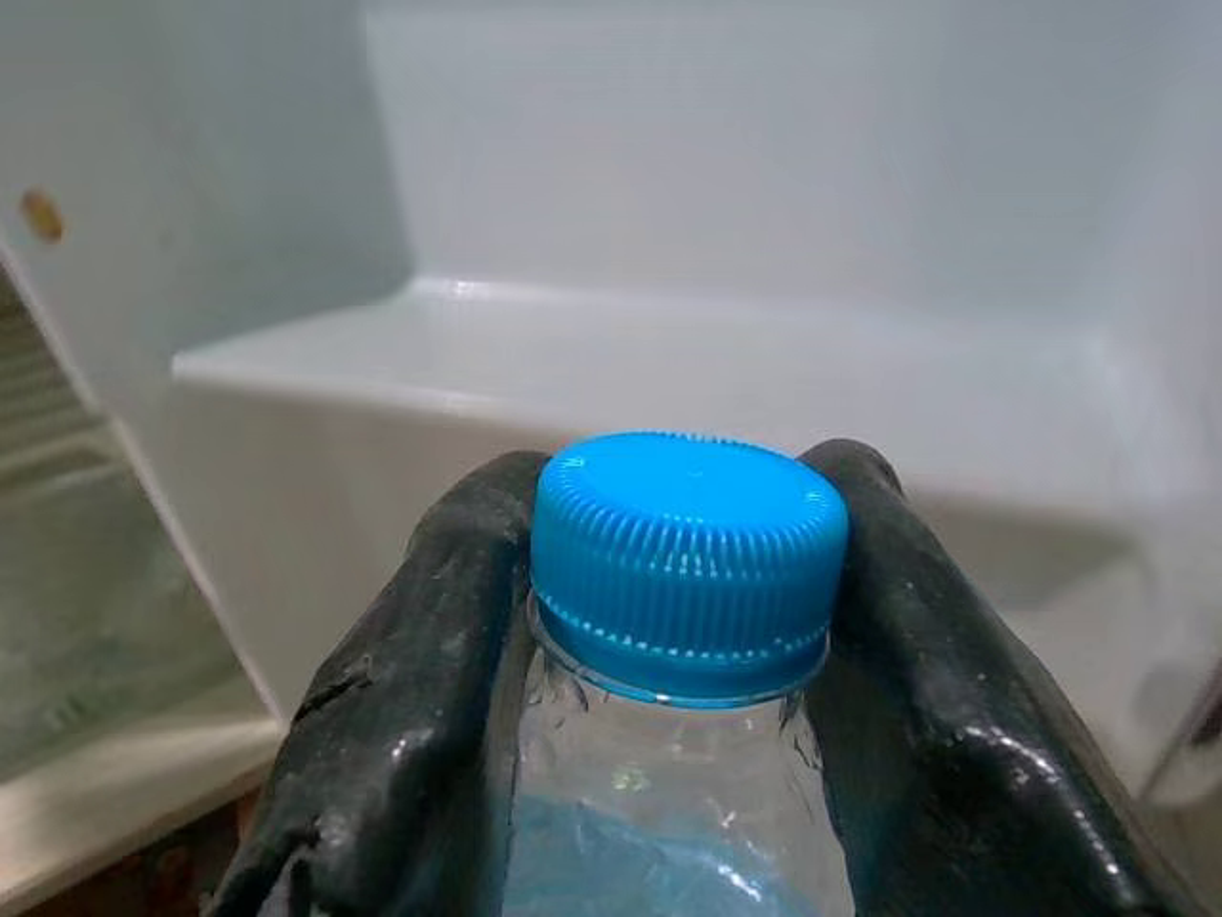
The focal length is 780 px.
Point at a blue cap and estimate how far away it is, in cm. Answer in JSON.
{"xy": [690, 553], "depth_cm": 6.4}
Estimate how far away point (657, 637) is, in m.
0.07
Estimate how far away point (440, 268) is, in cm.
29.8
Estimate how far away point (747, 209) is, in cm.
23.9
